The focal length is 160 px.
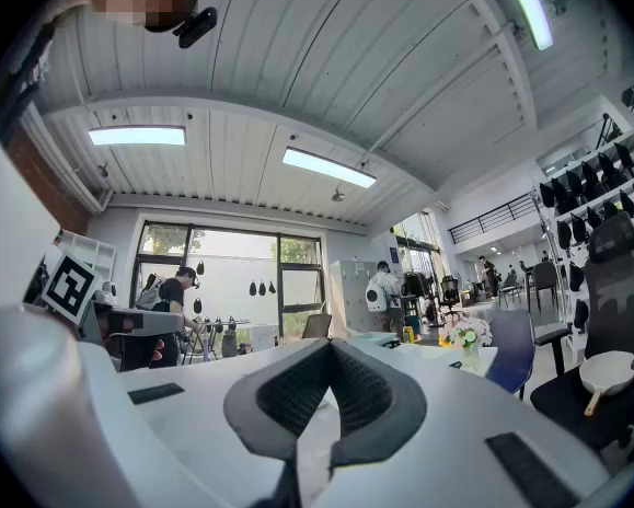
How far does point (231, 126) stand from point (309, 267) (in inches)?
110.23

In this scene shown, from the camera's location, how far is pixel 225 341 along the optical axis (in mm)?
2238

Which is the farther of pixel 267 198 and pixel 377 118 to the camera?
pixel 267 198

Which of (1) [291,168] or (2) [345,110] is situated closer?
(2) [345,110]

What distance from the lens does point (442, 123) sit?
1372 millimetres

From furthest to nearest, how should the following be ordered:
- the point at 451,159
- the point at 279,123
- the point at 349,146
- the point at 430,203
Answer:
the point at 430,203, the point at 451,159, the point at 349,146, the point at 279,123

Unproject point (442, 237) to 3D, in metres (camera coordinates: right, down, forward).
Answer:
(4.079, -0.572, 4.516)

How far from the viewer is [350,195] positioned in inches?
113.67

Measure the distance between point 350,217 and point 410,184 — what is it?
4.771 ft

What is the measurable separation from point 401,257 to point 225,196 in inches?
181.96

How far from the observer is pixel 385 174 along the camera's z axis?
2362 mm

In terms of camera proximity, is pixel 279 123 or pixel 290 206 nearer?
pixel 279 123

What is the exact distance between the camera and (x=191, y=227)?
2744 mm

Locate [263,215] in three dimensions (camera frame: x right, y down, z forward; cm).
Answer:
(-100.7, -72.6, 300.8)

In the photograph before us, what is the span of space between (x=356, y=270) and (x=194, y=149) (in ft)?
10.357

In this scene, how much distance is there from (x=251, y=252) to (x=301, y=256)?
1.056 m

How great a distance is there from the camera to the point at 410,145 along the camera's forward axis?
178.1cm

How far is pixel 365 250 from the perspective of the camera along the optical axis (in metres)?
3.945

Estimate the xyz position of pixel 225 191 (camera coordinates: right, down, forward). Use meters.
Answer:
(-1.536, -1.042, 2.501)

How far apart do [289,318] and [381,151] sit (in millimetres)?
3133

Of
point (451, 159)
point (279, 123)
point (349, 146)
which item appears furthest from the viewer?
point (451, 159)

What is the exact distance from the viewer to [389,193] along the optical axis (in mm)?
2824

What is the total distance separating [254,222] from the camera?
301.9 centimetres
